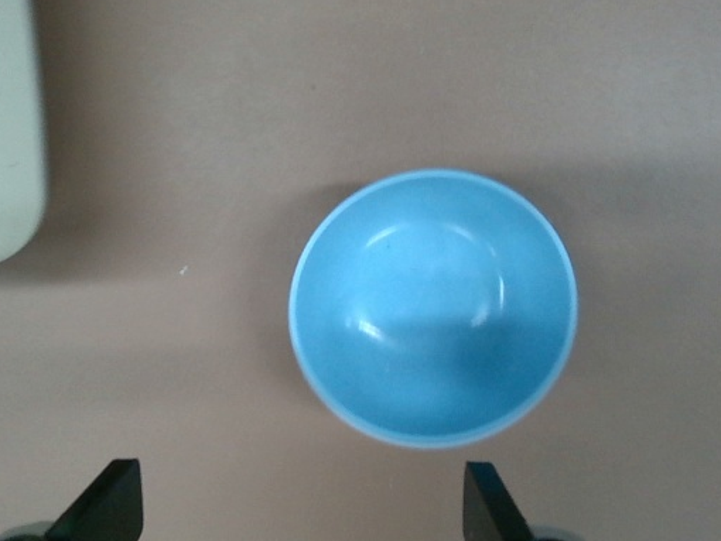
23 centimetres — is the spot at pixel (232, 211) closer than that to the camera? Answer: no
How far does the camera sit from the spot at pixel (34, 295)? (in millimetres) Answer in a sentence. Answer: The estimated depth of the spot at pixel (34, 295) from the camera is 309 millimetres.
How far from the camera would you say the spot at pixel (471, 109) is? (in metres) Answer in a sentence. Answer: From where the picture was taken, the spot at pixel (471, 109) is about 0.298 metres away.
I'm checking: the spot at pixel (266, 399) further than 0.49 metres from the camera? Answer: no
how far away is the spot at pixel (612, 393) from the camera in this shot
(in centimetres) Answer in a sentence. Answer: The depth of the spot at pixel (612, 393) is 33.0 centimetres.
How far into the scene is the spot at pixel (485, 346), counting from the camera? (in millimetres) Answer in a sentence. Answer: The depth of the spot at pixel (485, 346) is 305 millimetres.
